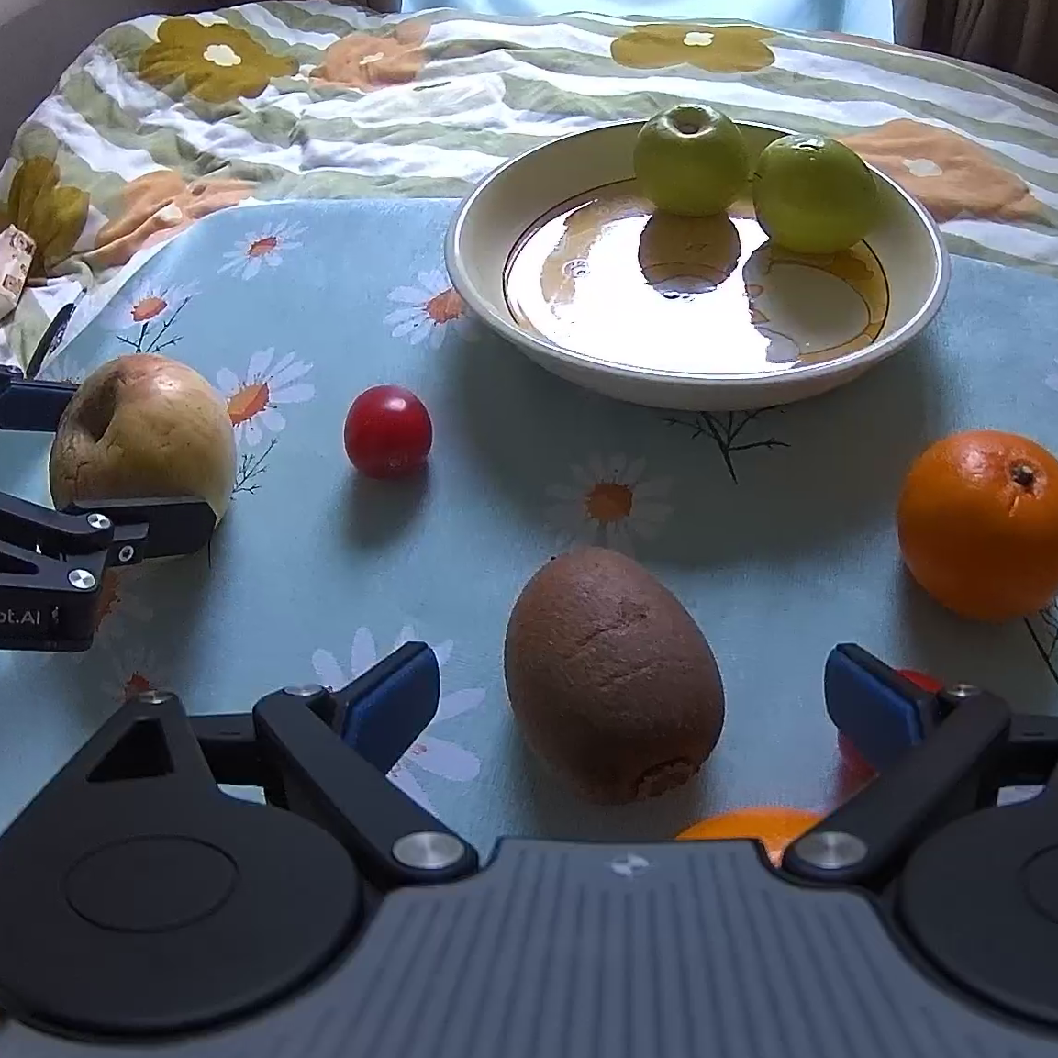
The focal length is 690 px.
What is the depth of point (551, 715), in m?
0.14
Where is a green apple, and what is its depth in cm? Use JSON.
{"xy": [692, 163], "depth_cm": 26.8}
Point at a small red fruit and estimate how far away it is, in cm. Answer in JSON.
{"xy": [386, 428], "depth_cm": 20.9}
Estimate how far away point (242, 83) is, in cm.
88.4
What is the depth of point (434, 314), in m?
0.28
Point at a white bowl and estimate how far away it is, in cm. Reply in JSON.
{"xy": [646, 308], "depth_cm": 26.0}
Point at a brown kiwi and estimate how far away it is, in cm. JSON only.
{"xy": [616, 694], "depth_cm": 13.9}
